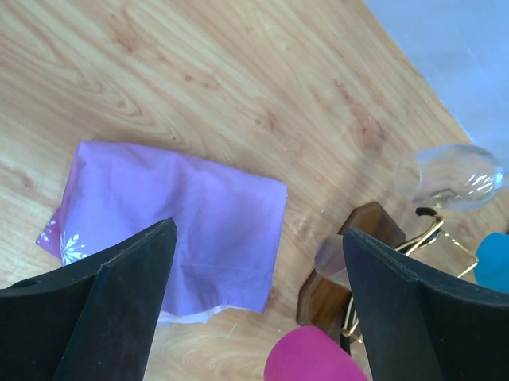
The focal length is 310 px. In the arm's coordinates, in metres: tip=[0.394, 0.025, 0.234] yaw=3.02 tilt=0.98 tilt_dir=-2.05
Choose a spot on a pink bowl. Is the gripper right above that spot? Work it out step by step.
Pink bowl: at (309, 358)
Spot straight below the gripper: (179, 213)
Gap right in the image ≈ 0.097 m
Gap up in the image ≈ -0.122 m
Image right, in the arm's axes = (cos(yaw), sin(yaw)) = (cos(3.02), sin(3.02)) = (-0.993, 0.121)
Image up, in the arm's axes = (-sin(yaw), cos(yaw)) = (-0.121, -0.993)
Move = gap right × image right + gap up × image up = 0.097 × (-0.993, 0.121) + (-0.122) × (-0.121, -0.993) = (-0.082, 0.133) m
Target = tip + move = (0.394, 0.025) + (-0.082, 0.133) = (0.312, 0.158) m
Distance to move = √((-0.082)² + 0.133²) = 0.156 m
Lined up (within 0.02 m)? 0.156 ≥ 0.02, so no
